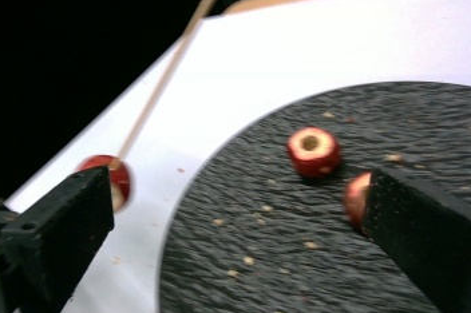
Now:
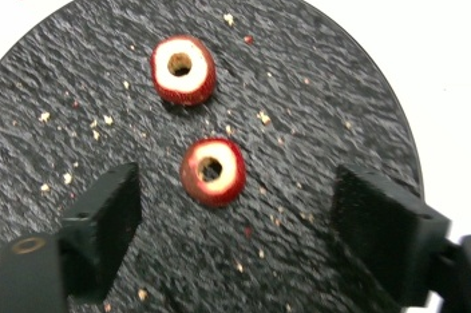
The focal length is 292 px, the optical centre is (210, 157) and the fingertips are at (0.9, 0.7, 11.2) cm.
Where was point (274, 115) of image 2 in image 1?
[400, 153]
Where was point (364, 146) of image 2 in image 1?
out of view
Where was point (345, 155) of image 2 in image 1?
out of view
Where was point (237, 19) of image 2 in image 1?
[334, 113]
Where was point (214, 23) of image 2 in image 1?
[319, 121]
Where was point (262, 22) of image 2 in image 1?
[355, 106]
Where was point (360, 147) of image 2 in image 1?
out of view
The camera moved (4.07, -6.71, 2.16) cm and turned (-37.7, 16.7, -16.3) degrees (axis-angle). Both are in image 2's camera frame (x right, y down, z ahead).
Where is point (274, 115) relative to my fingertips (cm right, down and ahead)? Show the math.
Match in image 1: (400, 153)
Lens distortion: small
Corrected for the turn = (400, 153) rotated by (37.7, -16.7, 16.3) degrees = (339, -4)
Shift in y = -4 - 115 = -119 px
Pixels from centre = -4 - 157 = -161 px
Depth = (focal length * move down - pixels from centre * move ahead) / shift = (292 * (-6.71) - (-161) * 2.16) / (-119) = (-1959.32 - (-347.76)) / (-119) = -1611.56 / (-119) = 13.5 cm
Right of the camera = (x - centre x) * depth / focal length = (274 - 210) * 13.5 / 292 = 3.0 cm
Down from the camera = (y - centre y) * depth / focal length = (115 - 157) * 13.5 / 292 = -1.9 cm
From the fingertips = (right, down, depth) - fingertips = (3.0, -1.9, 13.5) - (0.9, 0.7, 11.2) = (2.1, -2.6, 2.3) cm
Between the fingers? no
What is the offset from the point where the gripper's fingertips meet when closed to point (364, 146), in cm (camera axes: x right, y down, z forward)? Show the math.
Match in image 1: out of view, so can't triangulate
Depth by eye: about 12.4 cm
Right of the camera = (x - centre x) * depth / focal length = (364 - 210) * 12.4 / 292 = 6.5 cm
Down from the camera = (y - centre y) * depth / focal length = (146 - 157) * 12.4 / 292 = -0.5 cm
From the fingertips = (right, down, depth) - fingertips = (6.5, -0.5, 12.4) - (0.9, 0.7, 11.2) = (5.6, -1.2, 1.2) cm
Between the fingers? no
